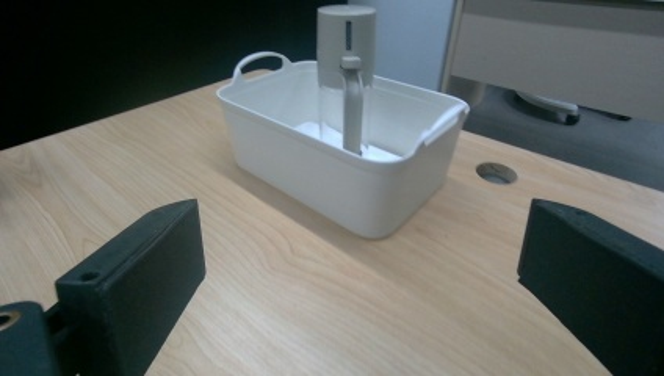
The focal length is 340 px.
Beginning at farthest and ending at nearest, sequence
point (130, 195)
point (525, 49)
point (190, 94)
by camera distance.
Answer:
point (525, 49) → point (190, 94) → point (130, 195)

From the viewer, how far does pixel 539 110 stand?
1.978 m

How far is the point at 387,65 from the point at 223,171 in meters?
1.471

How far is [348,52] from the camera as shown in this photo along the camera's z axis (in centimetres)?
32.0

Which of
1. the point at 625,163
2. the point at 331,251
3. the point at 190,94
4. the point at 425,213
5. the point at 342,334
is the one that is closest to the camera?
the point at 342,334

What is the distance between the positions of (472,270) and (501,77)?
135.9cm

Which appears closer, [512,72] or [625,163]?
[512,72]

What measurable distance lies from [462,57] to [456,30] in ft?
0.372

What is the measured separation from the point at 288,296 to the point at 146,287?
0.228m

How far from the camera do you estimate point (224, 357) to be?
243mm

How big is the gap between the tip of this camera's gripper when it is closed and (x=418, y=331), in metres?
0.187

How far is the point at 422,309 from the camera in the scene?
273mm

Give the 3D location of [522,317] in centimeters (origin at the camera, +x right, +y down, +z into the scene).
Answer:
(15.1, 10.2, 26.7)

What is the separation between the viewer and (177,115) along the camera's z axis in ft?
1.867

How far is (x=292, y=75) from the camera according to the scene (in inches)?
18.97

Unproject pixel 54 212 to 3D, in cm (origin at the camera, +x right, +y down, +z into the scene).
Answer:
(-30.6, 2.7, 37.2)

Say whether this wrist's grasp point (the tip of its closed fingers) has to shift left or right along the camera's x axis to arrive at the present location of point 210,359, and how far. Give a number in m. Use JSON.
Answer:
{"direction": "left", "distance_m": 0.095}

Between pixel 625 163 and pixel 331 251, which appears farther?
pixel 625 163

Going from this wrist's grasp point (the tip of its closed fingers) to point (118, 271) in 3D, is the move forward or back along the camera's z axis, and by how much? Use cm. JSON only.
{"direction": "back", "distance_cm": 5.2}

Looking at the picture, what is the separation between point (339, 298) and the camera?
0.281 metres

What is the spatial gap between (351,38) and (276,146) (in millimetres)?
128

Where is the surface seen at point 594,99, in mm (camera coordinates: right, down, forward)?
(974, -326, 1250)

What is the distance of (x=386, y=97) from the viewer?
0.438 m

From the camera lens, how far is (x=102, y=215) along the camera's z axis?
0.367 metres

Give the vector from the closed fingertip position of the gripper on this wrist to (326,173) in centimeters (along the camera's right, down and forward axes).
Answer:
(-1.3, -2.0, 20.7)

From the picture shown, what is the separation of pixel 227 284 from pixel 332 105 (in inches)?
8.11
